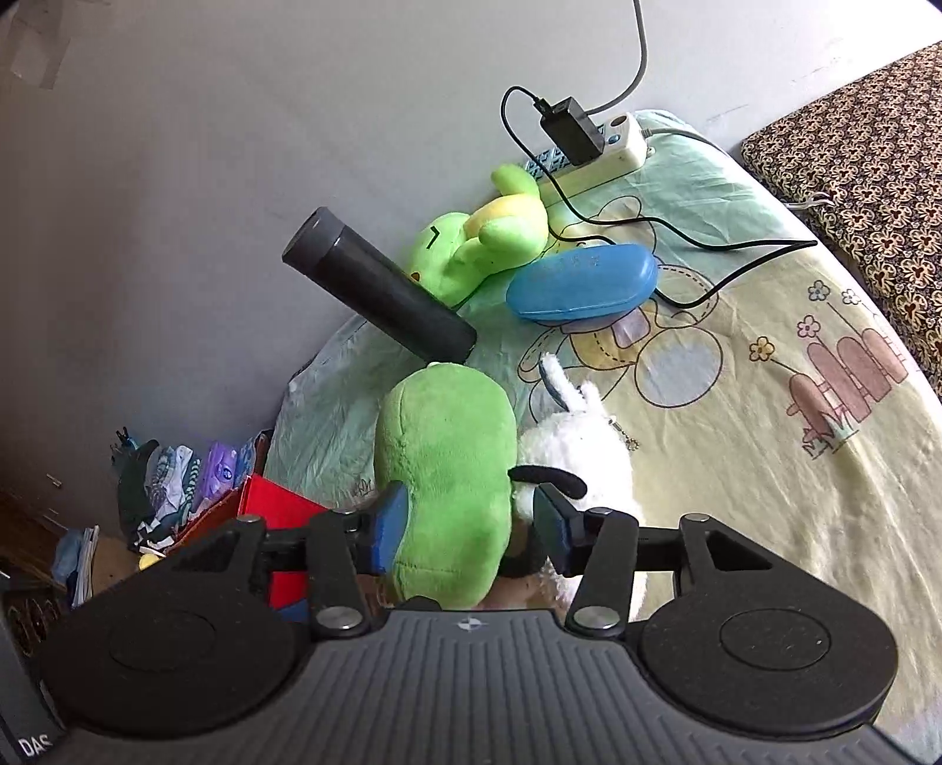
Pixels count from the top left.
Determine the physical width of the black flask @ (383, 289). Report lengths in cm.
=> Maybe 5.7 centimetres.
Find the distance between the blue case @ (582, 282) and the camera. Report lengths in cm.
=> About 34.9 centimetres.
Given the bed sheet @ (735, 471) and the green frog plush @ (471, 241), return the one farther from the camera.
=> The green frog plush.
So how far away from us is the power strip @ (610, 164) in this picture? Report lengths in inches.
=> 16.5 inches or so.
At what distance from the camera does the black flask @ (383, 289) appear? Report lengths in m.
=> 0.390 metres from the camera.
